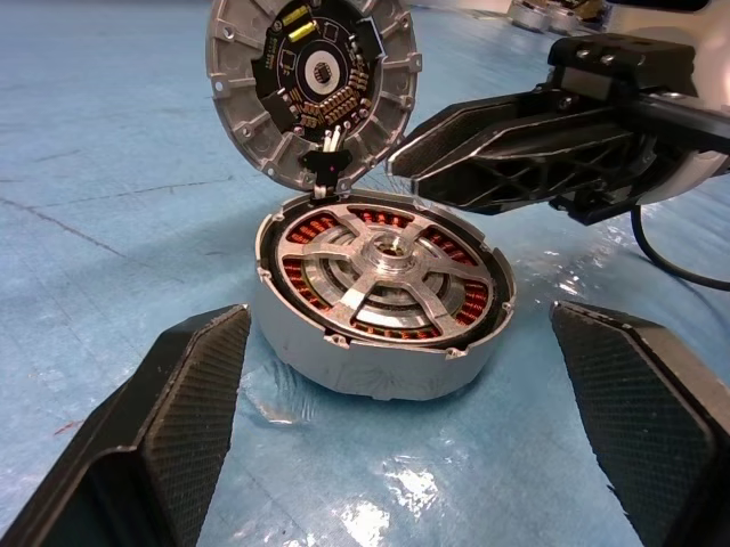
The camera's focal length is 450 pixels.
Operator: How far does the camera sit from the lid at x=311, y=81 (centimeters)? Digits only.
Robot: 17.2
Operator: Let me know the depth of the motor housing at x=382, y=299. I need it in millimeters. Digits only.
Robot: 152
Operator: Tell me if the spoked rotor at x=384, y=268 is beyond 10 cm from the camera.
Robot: yes
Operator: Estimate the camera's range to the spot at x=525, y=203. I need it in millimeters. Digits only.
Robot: 144
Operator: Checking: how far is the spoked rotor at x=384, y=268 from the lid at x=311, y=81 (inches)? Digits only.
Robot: 3.1
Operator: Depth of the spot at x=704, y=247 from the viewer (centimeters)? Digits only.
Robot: 29.7
